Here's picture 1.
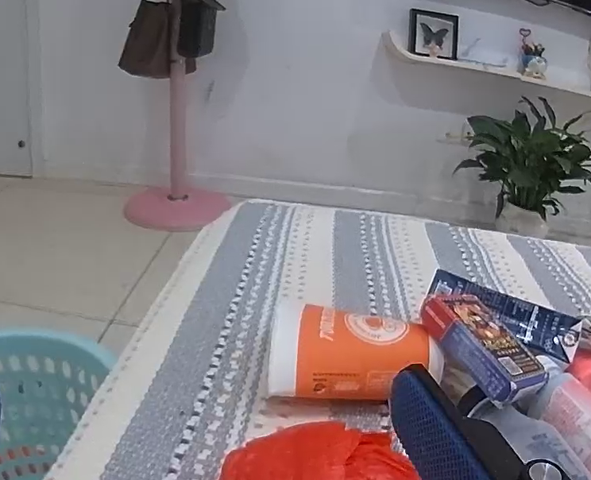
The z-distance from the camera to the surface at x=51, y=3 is 1.58 m.
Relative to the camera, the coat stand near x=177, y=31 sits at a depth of 1.37 m.
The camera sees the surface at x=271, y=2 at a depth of 1.59 m.
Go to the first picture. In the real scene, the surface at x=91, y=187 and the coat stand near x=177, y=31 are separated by 0.78 m, point to point.
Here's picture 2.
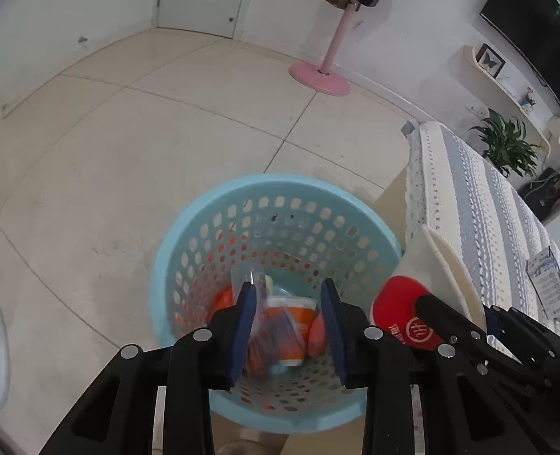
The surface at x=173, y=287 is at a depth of 0.22 m.
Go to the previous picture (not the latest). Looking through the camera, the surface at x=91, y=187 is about 1.83 m away.
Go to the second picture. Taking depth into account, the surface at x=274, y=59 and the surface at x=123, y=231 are 1.31 m apart.
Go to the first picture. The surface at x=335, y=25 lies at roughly 1.61 m from the camera.
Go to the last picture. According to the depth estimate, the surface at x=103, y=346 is 0.38 m from the camera.
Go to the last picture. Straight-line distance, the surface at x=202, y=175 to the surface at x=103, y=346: 0.53 m.
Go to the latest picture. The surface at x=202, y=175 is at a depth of 0.68 m.
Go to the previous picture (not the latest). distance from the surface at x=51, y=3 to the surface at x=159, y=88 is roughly 0.58 m
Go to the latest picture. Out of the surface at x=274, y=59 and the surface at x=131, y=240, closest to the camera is the surface at x=131, y=240.
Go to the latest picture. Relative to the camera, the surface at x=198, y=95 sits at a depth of 0.89 m.
